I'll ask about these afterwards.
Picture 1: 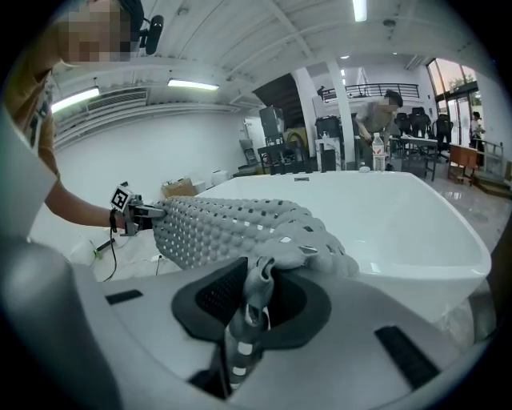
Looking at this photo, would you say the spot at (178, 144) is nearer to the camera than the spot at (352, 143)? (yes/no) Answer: No
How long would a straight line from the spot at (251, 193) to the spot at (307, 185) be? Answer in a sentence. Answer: A string stretched from the spot at (251, 193) to the spot at (307, 185) would measure 0.52 meters.
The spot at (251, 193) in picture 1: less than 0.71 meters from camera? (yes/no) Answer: No
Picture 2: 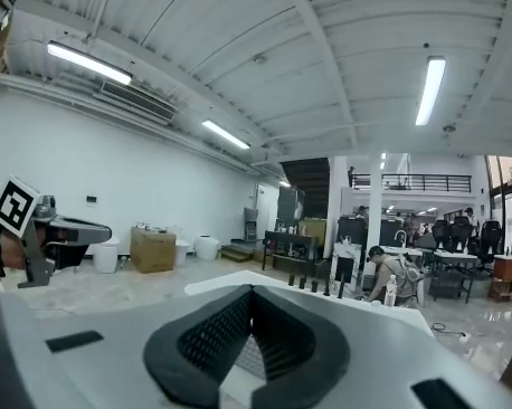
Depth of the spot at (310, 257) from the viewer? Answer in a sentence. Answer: The spot at (310, 257) is at a depth of 3.05 meters.
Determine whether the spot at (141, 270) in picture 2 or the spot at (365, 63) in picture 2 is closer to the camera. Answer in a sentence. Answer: Measured from the camera, the closer of the spot at (141, 270) in picture 2 and the spot at (365, 63) in picture 2 is the spot at (365, 63) in picture 2.
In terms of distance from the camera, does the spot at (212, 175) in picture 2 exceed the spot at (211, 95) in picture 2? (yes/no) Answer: Yes
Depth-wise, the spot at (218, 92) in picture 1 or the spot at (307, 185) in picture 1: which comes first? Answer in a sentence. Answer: Out of the spot at (218, 92) in picture 1 and the spot at (307, 185) in picture 1, closest to the camera is the spot at (307, 185) in picture 1.
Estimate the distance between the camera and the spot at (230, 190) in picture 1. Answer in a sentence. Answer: From the lens, the spot at (230, 190) in picture 1 is about 1.18 meters away.
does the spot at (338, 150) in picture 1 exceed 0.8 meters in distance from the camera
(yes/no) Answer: Yes
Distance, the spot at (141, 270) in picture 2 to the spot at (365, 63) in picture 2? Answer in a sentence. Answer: The real-world distance between the spot at (141, 270) in picture 2 and the spot at (365, 63) in picture 2 is approximately 4.08 meters.
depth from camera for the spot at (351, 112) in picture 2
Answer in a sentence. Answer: The distance between the lens and the spot at (351, 112) in picture 2 is 2.21 meters.
